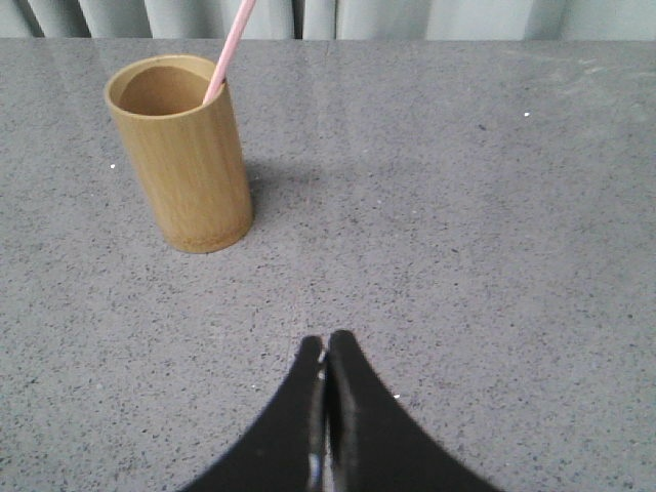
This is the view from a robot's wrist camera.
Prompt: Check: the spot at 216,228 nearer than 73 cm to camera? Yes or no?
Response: yes

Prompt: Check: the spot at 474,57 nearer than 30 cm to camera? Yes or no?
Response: no

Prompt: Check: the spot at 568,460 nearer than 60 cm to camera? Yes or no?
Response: yes

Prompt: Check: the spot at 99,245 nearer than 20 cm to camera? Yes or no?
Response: no

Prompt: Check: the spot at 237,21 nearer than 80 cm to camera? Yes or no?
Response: yes

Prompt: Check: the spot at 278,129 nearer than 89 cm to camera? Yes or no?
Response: yes

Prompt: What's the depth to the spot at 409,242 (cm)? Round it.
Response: roughly 41 cm

